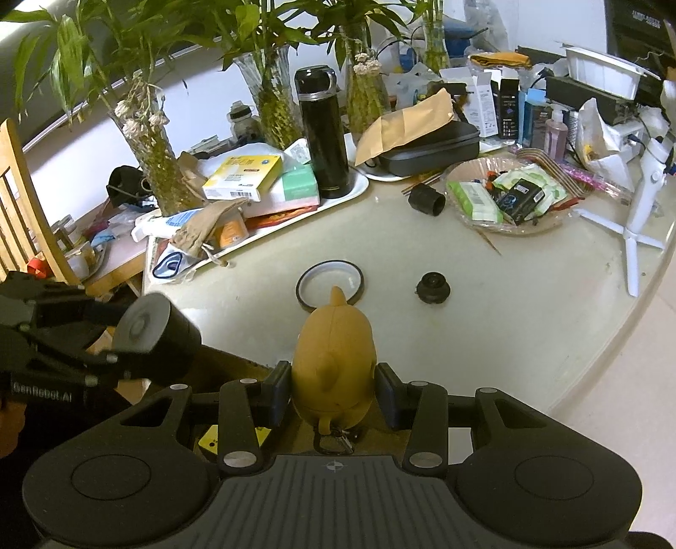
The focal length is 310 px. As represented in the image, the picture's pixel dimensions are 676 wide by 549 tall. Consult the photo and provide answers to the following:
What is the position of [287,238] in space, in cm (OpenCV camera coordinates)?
(-7.6, -8.9, 50.6)

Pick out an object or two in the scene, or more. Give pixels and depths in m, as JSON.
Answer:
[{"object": "rubbery yellow bear figurine", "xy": [334, 363], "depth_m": 0.119}]

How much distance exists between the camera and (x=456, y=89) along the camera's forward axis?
0.573 m

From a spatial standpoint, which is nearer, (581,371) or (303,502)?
(303,502)

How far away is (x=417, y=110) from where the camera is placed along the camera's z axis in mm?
498

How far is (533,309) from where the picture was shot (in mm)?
328

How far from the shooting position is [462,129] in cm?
51.1

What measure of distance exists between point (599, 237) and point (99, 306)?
0.653 meters

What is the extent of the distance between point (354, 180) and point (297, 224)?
14.8cm

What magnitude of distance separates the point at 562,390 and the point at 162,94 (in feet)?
1.893

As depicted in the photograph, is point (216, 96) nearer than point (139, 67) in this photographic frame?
No

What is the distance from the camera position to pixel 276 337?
1.220 feet

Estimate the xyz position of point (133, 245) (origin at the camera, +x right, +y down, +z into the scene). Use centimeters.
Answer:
(-58.0, -13.6, 77.2)

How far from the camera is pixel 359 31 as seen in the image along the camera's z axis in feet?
1.665

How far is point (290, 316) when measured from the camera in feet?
1.281

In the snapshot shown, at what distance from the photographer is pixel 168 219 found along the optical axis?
1.791 ft

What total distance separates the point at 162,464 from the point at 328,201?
1.779 ft

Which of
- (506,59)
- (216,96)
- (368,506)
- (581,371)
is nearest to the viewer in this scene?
(368,506)
